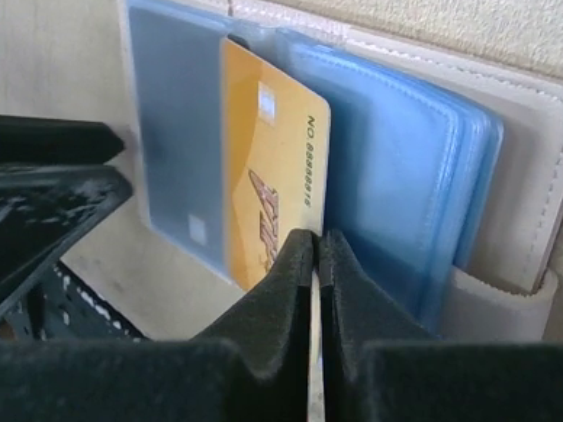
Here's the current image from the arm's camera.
[request] Can you tell me which is farther away, pixel [514, 179] or pixel [7, 94]? Answer in JSON.
[reply] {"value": "pixel [7, 94]"}
[request] Estimate how far from the lens pixel [234, 71] is. In cm, please. Answer in JSON.
[reply] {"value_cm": 15.7}
[request] I'd like the distance from the camera to pixel [251, 18]. In cm, please. Answer in JSON.
[reply] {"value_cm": 15.7}
